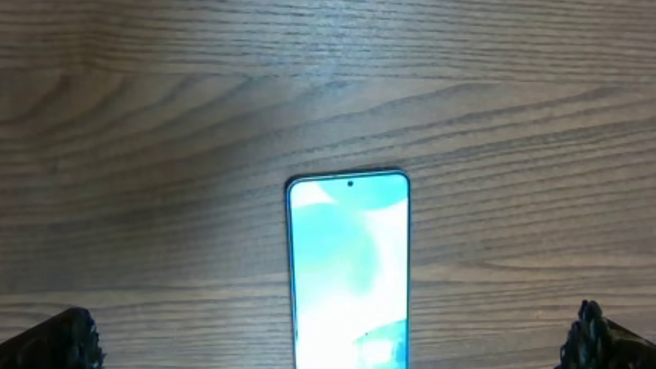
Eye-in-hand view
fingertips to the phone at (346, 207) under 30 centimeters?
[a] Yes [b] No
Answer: [a] Yes
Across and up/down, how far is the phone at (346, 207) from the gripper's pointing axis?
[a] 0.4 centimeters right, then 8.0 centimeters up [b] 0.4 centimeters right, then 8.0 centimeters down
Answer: [b] 0.4 centimeters right, then 8.0 centimeters down
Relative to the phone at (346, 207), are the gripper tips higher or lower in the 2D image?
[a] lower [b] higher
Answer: [a] lower
